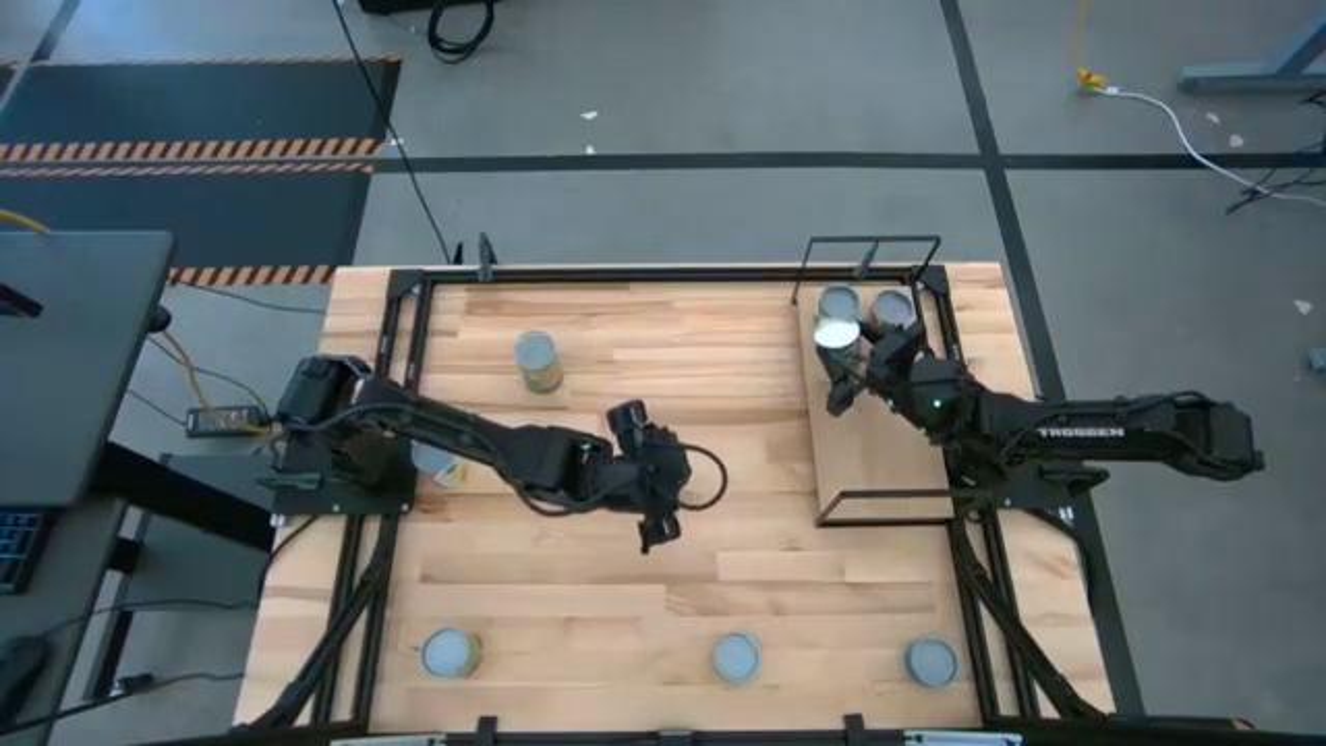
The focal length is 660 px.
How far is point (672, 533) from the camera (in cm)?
80.9
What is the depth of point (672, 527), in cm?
81.0
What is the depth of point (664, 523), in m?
0.810
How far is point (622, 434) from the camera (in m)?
0.861
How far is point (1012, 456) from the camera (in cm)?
89.5
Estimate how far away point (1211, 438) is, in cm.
75.4
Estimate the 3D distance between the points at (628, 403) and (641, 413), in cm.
2.0
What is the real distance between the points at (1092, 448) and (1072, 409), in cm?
6.8
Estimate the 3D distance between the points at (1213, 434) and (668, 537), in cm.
64.2
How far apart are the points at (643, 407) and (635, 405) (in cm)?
1.2
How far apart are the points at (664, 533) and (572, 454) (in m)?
0.173
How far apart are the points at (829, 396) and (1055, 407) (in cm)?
27.6
